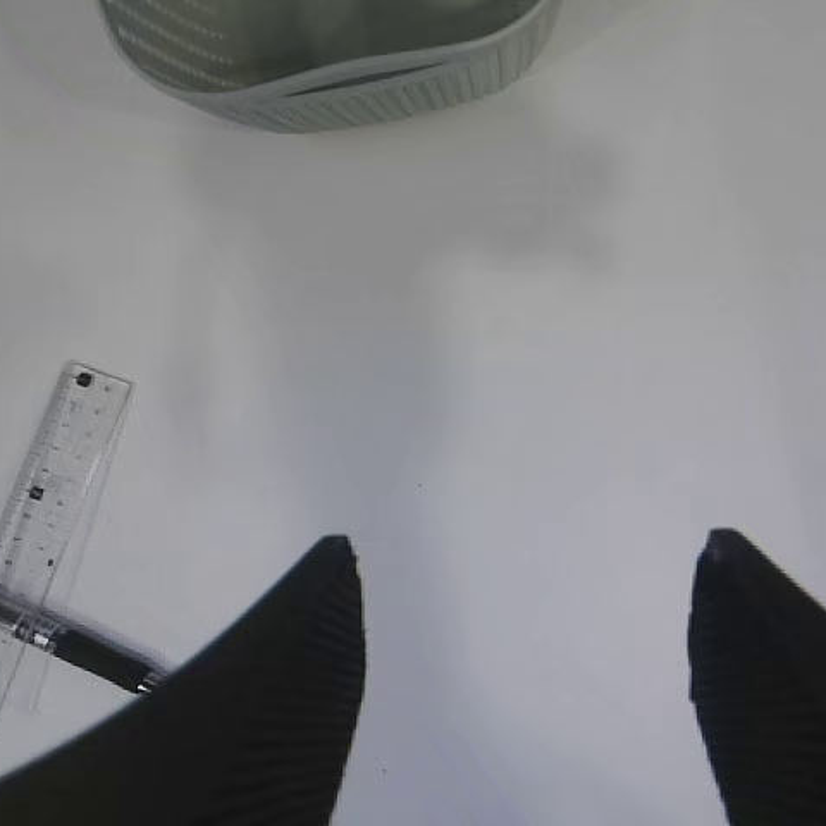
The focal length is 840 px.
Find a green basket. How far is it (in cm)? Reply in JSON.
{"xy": [338, 71], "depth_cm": 24.4}
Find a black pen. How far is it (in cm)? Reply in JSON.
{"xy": [78, 651], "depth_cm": 34.8}
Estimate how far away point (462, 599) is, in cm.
34.9
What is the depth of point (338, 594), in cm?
10.3
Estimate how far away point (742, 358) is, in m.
0.340
